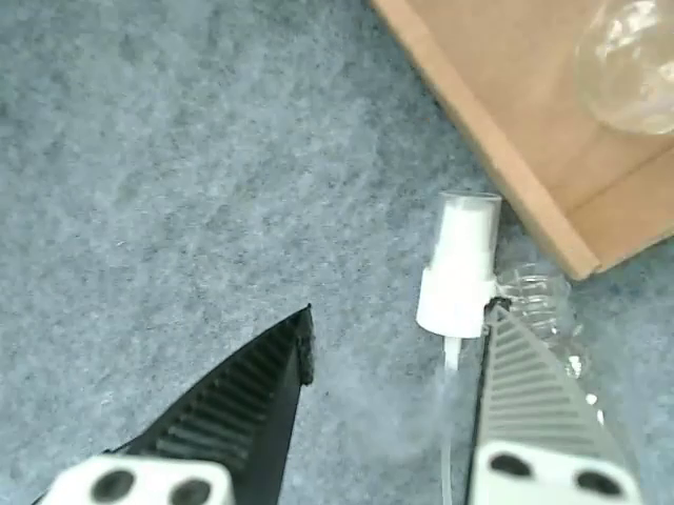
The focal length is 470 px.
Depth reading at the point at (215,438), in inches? 3.5 inches
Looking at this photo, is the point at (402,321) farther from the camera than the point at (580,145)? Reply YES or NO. YES
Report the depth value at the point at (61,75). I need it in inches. 6.1 inches
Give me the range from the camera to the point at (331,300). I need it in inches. 6.4 inches
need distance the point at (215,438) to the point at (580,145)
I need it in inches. 4.8 inches
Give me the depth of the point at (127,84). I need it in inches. 6.0 inches
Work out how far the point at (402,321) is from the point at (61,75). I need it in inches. 5.4 inches
